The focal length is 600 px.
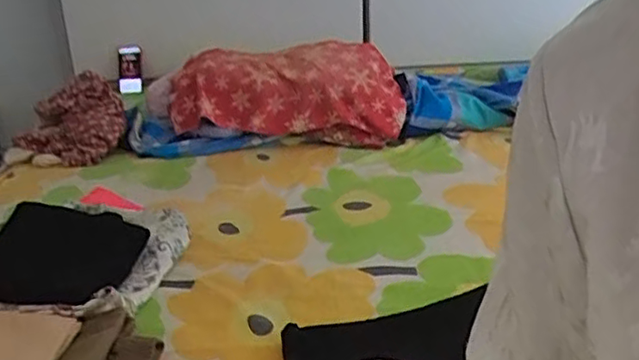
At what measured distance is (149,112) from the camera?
5.453 ft

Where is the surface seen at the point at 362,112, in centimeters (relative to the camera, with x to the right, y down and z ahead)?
(10.9, -16.9, 151.0)

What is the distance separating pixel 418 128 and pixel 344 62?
254 mm

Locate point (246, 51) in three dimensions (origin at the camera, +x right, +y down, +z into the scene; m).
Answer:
(-0.195, -0.346, 1.617)

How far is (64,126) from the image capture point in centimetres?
157.9

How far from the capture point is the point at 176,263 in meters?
1.048

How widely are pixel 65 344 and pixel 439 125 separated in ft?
3.452

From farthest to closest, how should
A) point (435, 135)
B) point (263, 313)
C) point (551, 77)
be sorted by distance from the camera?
point (435, 135) → point (263, 313) → point (551, 77)

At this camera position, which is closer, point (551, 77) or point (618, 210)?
point (618, 210)

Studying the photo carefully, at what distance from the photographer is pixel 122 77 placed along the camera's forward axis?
6.654ft

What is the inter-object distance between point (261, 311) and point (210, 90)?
72.2cm

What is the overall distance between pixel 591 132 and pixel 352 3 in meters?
2.016

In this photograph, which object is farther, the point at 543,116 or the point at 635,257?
the point at 543,116

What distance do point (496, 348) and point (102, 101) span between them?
1.457 m

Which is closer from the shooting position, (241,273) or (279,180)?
(241,273)

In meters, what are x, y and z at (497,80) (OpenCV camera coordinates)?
(0.513, -0.287, 1.738)

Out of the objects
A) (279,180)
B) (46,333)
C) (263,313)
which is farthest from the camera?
(279,180)

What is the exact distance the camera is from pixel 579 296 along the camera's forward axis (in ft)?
0.857

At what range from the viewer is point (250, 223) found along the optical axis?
1.192 m

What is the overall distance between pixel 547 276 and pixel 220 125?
4.236ft

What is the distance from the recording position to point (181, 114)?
5.099 ft

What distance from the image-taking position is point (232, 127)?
1.527m

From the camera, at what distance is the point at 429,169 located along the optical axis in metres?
1.414
